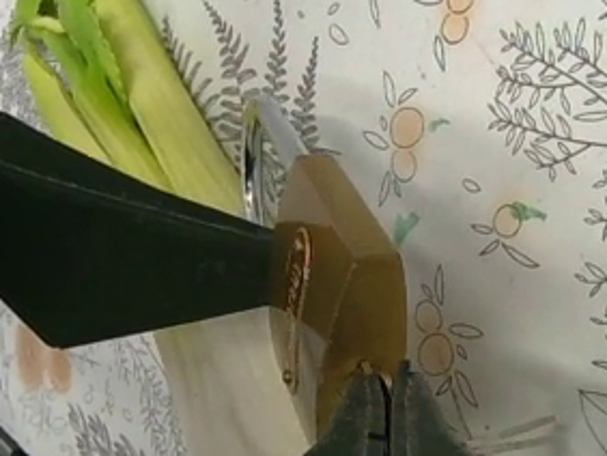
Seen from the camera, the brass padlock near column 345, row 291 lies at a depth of 15 cm.
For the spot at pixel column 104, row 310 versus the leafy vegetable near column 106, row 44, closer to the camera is the spot at pixel column 104, row 310.
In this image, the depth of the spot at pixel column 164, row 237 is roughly 19 cm.
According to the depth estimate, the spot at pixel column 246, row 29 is 29 cm from the camera.
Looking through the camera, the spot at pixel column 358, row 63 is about 24 cm away.
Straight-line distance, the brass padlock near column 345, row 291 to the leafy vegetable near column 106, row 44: 20 cm.
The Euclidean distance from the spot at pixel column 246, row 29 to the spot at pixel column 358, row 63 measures 6 cm.
